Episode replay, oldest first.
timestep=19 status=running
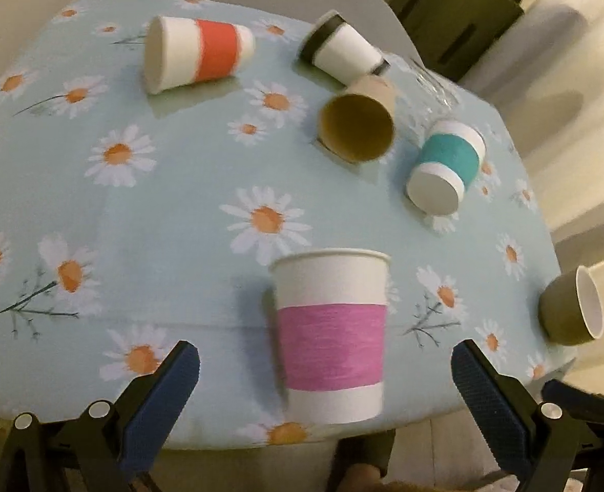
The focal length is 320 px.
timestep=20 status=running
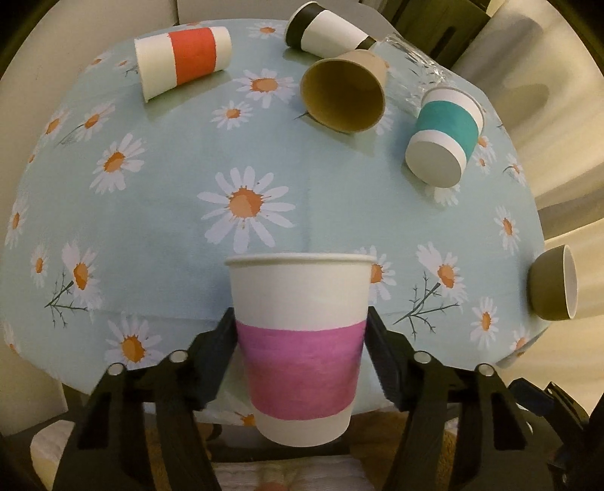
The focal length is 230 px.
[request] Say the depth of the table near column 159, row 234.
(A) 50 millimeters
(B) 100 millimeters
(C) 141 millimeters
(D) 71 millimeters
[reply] (C)
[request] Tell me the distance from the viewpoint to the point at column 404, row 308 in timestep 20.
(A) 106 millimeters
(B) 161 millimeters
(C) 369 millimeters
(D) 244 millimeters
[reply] (B)
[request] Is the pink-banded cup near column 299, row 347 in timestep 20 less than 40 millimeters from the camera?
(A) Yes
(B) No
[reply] (B)
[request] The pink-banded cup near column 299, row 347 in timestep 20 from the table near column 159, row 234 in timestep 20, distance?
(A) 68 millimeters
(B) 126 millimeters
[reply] (B)
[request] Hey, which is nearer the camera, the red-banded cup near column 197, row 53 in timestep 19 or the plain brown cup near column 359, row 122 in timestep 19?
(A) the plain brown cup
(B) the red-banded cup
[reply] (B)
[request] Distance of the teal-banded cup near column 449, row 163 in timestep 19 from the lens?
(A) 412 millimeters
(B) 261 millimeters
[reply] (B)
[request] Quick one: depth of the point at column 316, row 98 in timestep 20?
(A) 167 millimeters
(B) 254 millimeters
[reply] (A)
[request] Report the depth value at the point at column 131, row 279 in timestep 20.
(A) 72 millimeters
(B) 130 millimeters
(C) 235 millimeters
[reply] (B)
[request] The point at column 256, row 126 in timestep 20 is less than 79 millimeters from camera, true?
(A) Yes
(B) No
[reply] (B)
